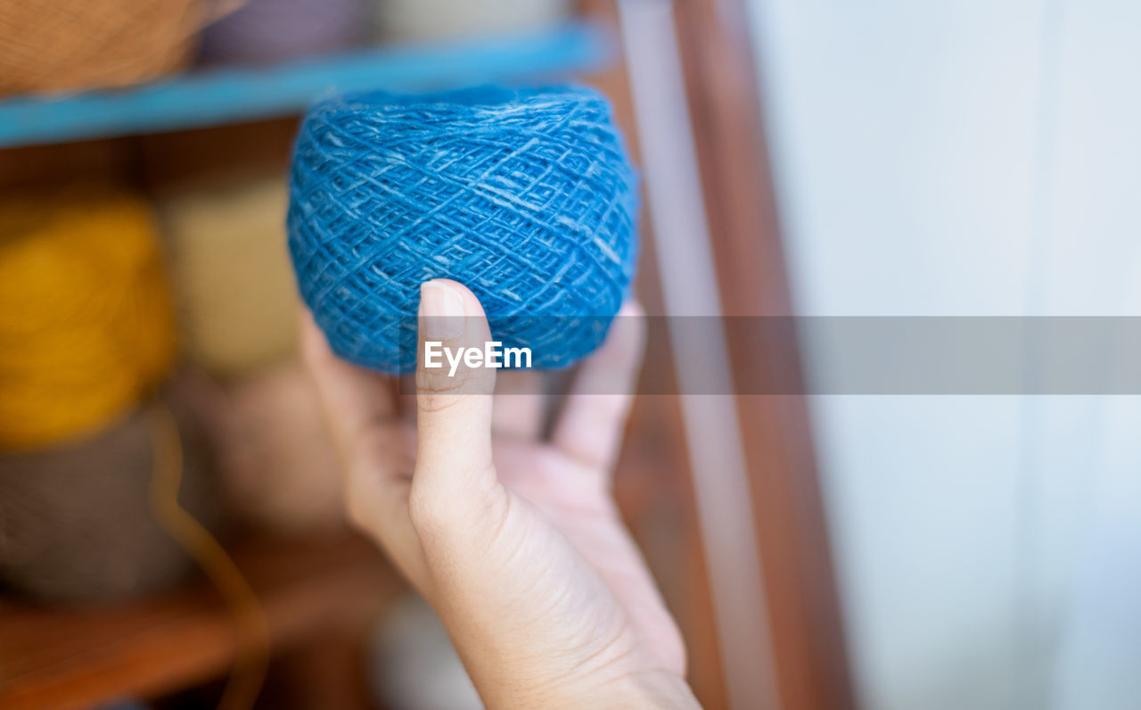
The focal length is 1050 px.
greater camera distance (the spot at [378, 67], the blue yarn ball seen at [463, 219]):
the spot at [378, 67]
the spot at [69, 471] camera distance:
39.1cm
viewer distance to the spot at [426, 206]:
28.1cm
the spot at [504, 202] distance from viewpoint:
28.2cm
